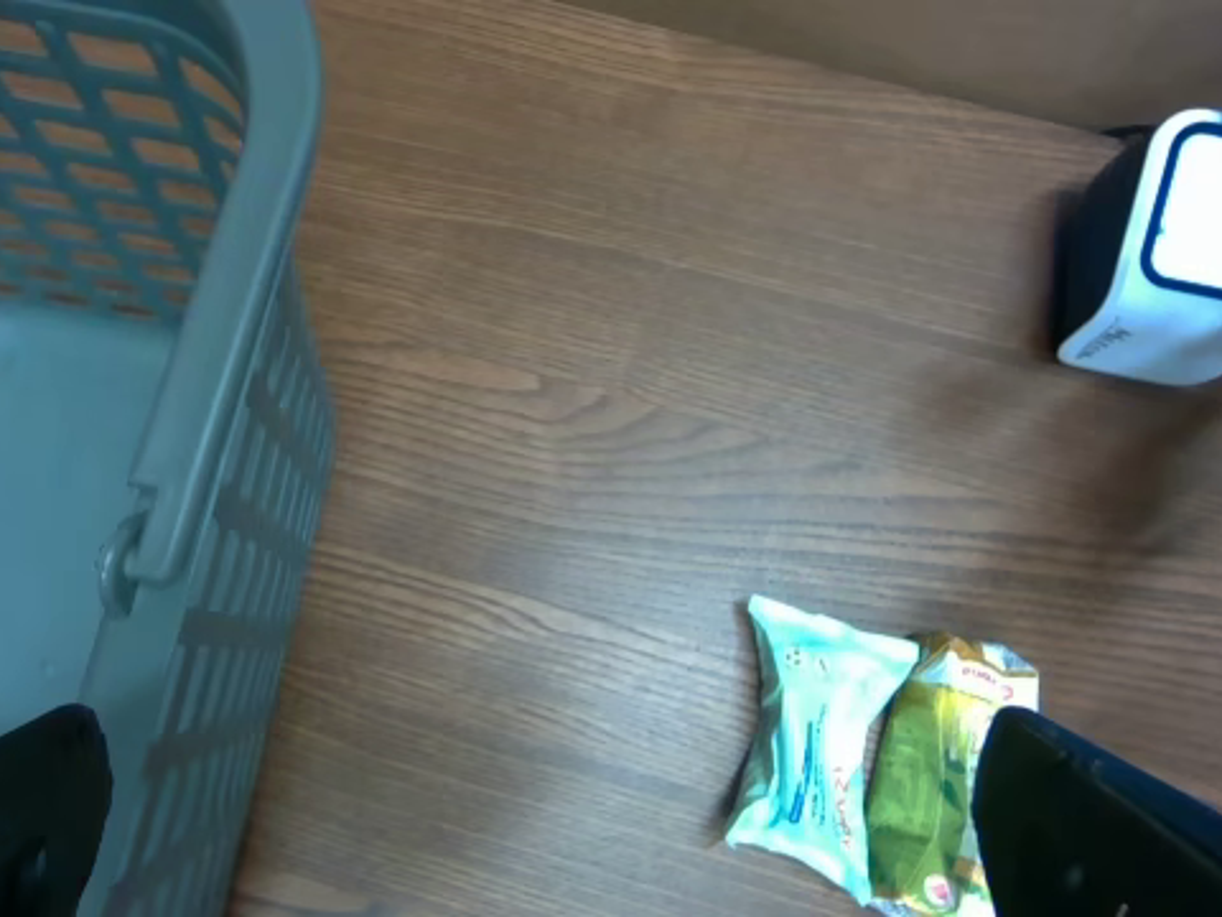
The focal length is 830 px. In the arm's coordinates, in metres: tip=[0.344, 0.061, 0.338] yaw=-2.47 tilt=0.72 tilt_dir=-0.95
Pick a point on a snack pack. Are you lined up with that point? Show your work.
Snack pack: pixel (838, 666)
Going straight down, the gripper lands at: (497, 701)
Gap right in the picture ≈ 0.172 m
Gap up in the picture ≈ 0.018 m
Picture right, in the arm's axes = (cos(yaw), sin(yaw)) = (cos(-2.47), sin(-2.47)) = (-0.783, -0.622)
Picture up, in the arm's axes = (-sin(yaw), cos(yaw)) = (0.622, -0.783)
Move = gap right × picture right + gap up × picture up = 0.172 × (-0.783, -0.622) + 0.018 × (0.622, -0.783) = (-0.123, -0.121) m
Goal = tip + move = (0.344, 0.061) + (-0.123, -0.121) = (0.221, -0.060) m
Distance to move = √((-0.123)² + (-0.121)²) = 0.173 m
Lined up (within 0.02 m)? 0.173 ≥ 0.02, so no
